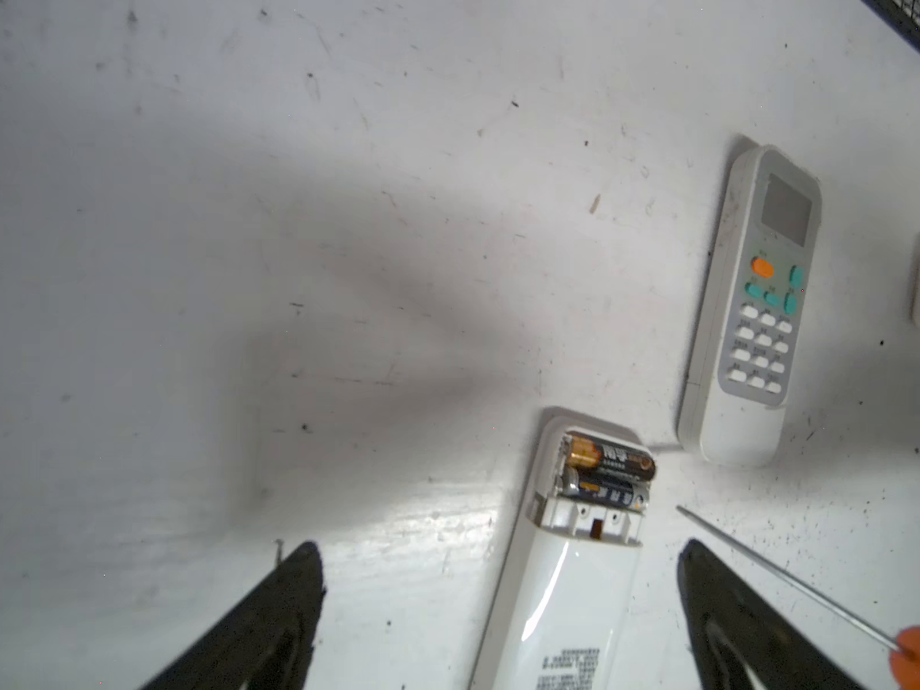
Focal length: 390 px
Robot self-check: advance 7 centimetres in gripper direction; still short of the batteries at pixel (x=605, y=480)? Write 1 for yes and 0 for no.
0
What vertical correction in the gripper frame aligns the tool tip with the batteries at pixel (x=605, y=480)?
You'd move 2.4 centimetres down.
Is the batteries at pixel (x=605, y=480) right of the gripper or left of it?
Pretty sure it's right.
